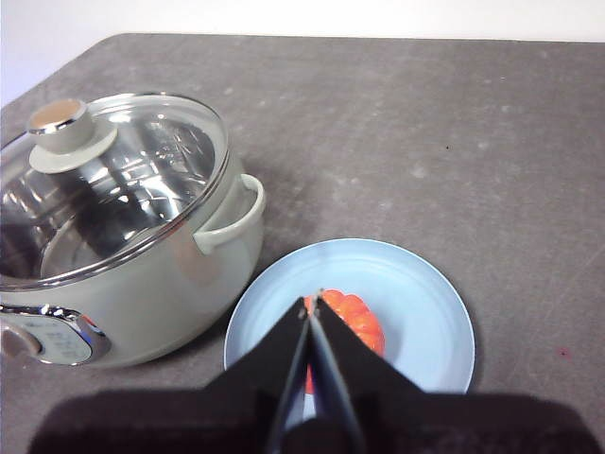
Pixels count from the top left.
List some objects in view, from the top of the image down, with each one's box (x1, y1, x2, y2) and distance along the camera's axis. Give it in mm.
1. white electric cooking pot: [0, 94, 266, 366], 451 mm
2. light blue plate: [224, 239, 475, 393], 360 mm

